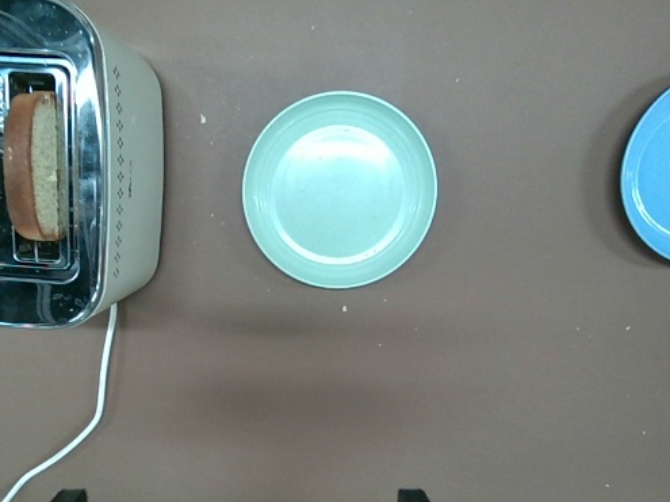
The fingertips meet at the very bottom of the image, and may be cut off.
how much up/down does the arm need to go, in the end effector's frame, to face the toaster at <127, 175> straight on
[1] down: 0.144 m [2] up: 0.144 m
2
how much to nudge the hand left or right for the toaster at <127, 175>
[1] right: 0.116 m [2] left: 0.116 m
2
